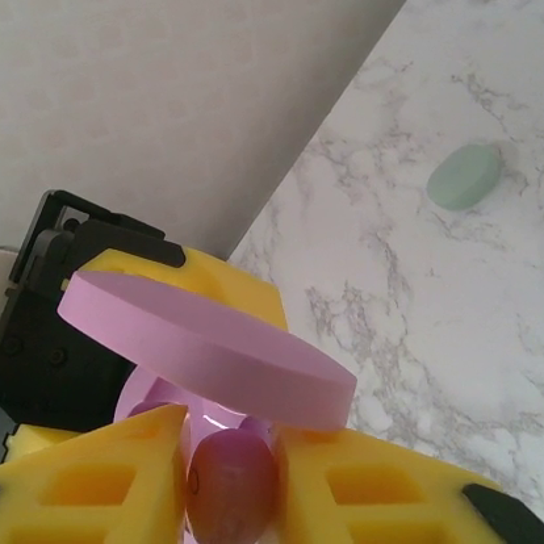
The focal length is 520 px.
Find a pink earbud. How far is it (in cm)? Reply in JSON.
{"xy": [233, 481], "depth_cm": 7.8}
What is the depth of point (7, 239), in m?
0.658
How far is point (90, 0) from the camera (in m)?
0.551
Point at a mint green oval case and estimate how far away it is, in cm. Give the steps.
Pixel: (465, 176)
Edge pixels: (439, 204), (496, 147)
Apparent size = sqrt((496 - 439)^2 + (204 - 147)^2) = 81 px
Physical size ≈ 6.4 cm
Distance from the camera = focal length * physical size / apparent size = 520 * 6.4 / 81 = 41.1 cm
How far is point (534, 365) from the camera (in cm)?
35.4
